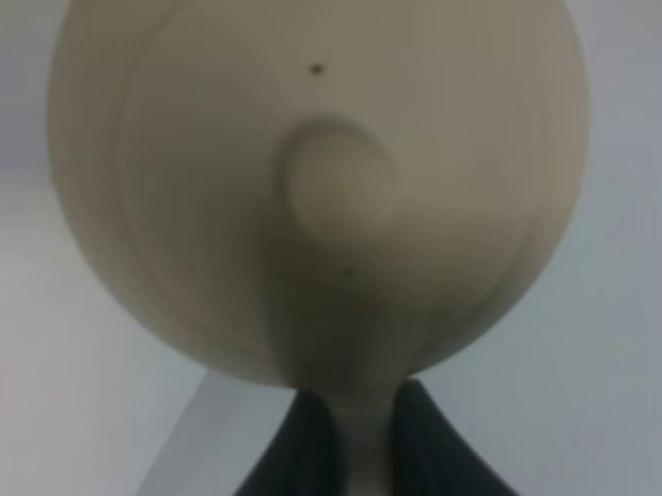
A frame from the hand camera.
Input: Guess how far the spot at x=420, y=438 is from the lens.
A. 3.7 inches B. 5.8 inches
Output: A
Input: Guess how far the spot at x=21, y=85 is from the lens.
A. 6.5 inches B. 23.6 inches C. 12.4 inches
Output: A
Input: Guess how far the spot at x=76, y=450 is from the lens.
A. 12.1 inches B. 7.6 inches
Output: A
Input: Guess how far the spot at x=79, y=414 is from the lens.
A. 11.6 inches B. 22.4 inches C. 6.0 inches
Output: A
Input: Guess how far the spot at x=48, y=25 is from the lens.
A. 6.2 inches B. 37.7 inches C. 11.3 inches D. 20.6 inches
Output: A
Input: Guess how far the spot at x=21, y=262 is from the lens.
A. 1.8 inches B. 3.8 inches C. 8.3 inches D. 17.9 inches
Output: C
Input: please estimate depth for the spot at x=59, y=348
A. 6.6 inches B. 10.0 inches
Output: B
